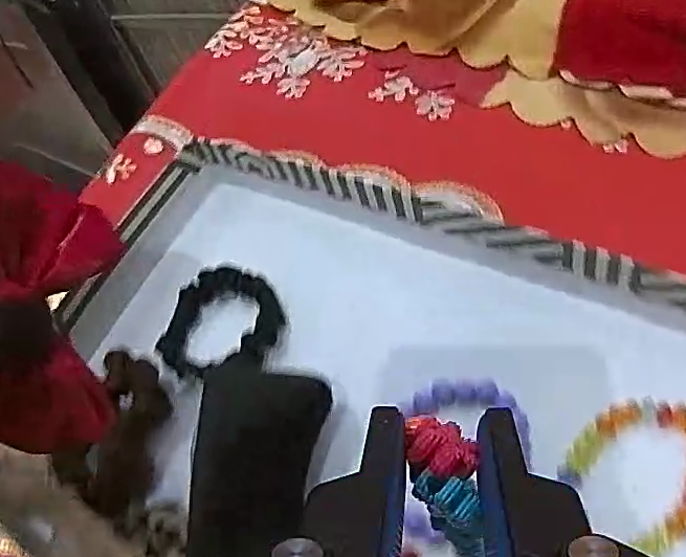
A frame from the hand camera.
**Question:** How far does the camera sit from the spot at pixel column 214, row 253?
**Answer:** It's about 34.7 centimeters away.

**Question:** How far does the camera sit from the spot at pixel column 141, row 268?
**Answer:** It's about 34.9 centimeters away.

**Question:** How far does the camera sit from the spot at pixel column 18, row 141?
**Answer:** It's about 170.5 centimeters away.

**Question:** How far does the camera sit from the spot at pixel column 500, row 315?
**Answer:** It's about 27.8 centimeters away.

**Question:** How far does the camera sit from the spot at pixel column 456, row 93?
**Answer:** It's about 36.9 centimeters away.

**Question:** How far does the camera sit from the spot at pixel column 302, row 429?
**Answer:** It's about 23.7 centimeters away.

